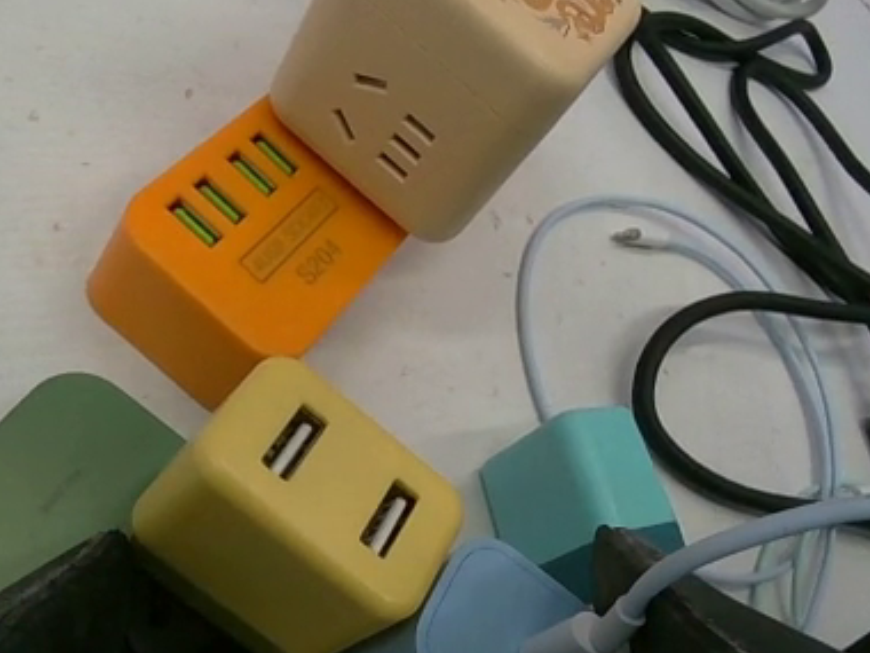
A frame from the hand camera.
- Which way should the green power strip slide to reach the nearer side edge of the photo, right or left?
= left
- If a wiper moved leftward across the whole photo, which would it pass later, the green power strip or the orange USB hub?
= the green power strip
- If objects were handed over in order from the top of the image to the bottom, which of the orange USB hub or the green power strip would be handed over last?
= the green power strip
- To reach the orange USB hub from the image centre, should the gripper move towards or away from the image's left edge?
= towards
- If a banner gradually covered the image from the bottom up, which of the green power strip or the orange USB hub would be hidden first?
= the green power strip
